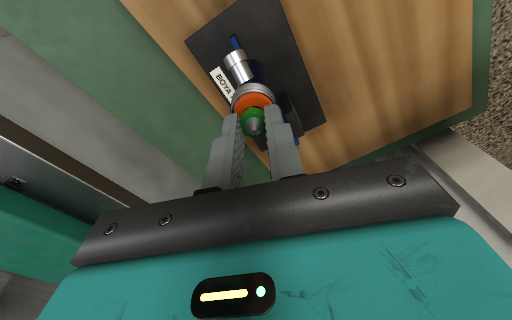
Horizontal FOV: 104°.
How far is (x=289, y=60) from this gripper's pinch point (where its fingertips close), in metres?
0.159

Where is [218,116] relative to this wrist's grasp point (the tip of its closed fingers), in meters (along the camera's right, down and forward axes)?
(-0.061, -0.044, 0.189)

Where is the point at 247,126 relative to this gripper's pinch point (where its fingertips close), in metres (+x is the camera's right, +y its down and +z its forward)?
(-0.004, 0.006, -0.011)

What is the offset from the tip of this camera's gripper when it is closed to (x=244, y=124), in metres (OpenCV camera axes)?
(-0.007, 0.004, -0.008)

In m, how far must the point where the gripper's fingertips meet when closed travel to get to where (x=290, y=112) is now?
0.106

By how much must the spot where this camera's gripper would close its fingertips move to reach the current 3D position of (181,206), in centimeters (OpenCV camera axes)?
(-2.4, 4.5, -8.1)

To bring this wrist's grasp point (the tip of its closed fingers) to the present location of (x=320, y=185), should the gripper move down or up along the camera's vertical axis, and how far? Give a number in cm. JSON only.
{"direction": "down", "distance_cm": 3.7}

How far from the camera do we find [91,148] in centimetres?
42.1

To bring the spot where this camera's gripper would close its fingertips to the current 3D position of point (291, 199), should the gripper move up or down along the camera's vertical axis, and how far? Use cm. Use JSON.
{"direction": "down", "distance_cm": 4.1}

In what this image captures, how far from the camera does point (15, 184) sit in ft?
1.193

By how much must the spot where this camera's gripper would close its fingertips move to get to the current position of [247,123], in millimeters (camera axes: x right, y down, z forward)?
(-4, 4, -11)

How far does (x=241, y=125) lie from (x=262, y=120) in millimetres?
15

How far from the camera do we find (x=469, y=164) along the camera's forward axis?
32.4cm

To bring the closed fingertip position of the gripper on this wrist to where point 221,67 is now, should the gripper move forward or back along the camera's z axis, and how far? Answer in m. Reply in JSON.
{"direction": "forward", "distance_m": 0.117}

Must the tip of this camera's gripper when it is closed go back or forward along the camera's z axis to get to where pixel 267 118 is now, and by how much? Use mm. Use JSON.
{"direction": "back", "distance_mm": 22}

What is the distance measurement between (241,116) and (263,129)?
1.8 cm

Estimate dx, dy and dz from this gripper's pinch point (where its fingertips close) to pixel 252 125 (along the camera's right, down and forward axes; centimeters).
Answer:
(-0.1, 0.5, -1.3)

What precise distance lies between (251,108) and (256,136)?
2.0 centimetres

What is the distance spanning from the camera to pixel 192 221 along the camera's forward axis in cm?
6.3

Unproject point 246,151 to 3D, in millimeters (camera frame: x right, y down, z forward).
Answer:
(-18, -16, 388)
